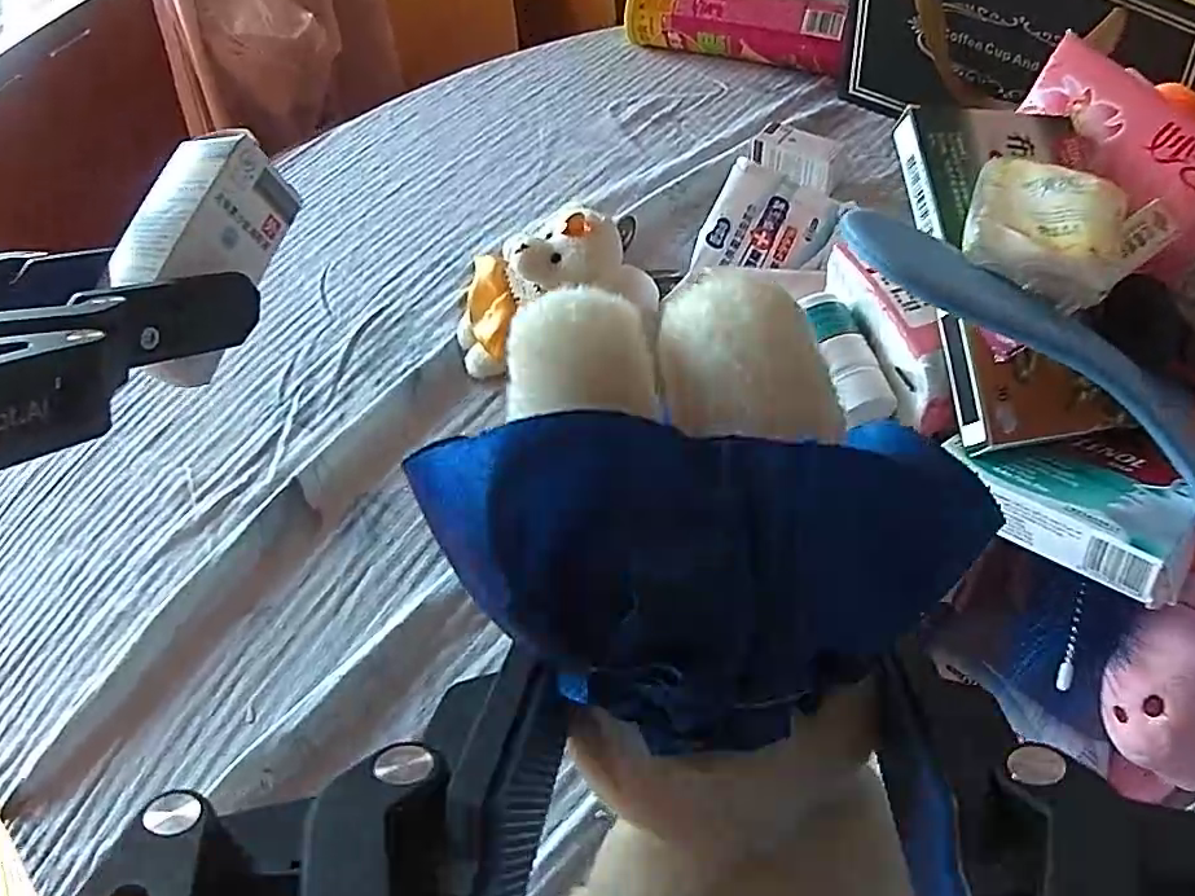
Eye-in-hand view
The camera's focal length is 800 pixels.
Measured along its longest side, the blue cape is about 6 centimetres.
